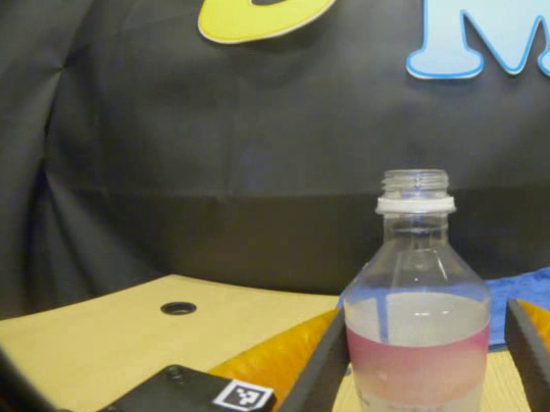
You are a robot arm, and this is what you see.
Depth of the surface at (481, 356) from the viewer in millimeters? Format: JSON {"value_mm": 112}
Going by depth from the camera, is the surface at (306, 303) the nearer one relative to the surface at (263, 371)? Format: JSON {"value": false}
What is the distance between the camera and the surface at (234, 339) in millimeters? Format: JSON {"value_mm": 404}
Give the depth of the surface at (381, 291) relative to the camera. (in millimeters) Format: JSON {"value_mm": 123}
